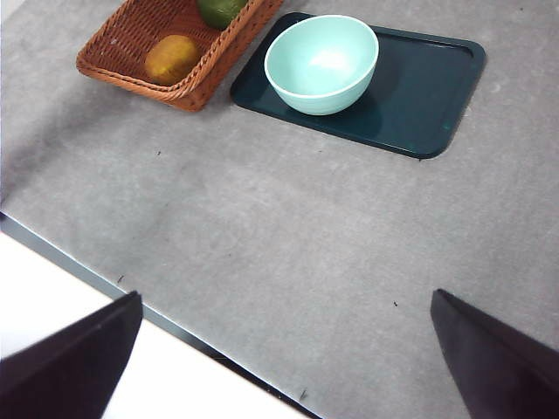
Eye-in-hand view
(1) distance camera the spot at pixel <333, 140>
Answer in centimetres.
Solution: 43.5
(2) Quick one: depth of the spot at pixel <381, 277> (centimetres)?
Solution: 35.3
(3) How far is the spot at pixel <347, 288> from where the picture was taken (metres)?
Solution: 0.354
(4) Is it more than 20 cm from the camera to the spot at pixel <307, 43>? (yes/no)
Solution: Yes.
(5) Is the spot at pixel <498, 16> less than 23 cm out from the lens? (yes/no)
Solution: No.
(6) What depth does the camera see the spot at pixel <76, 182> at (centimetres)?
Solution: 48.5
